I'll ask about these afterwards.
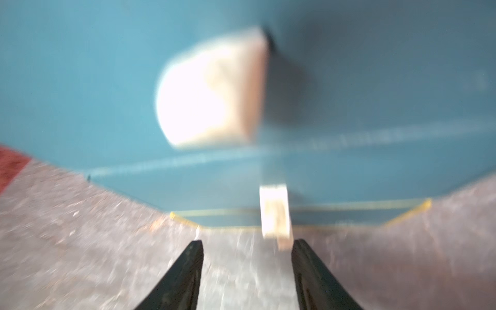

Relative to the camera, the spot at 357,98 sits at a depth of 0.045 meters.
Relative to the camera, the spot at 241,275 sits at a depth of 0.177 meters.
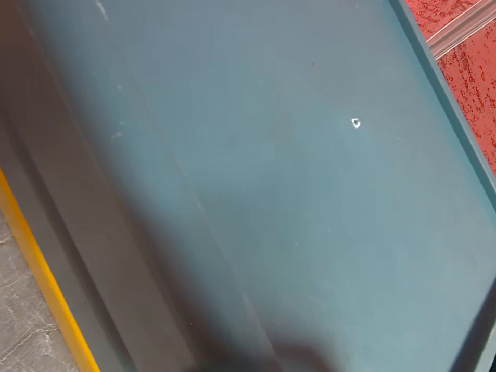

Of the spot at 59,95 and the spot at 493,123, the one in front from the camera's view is the spot at 59,95.
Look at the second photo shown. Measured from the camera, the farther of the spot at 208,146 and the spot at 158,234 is the spot at 208,146.
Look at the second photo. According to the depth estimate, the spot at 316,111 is 0.133 meters from the camera.
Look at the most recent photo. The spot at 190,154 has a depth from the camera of 0.098 meters.
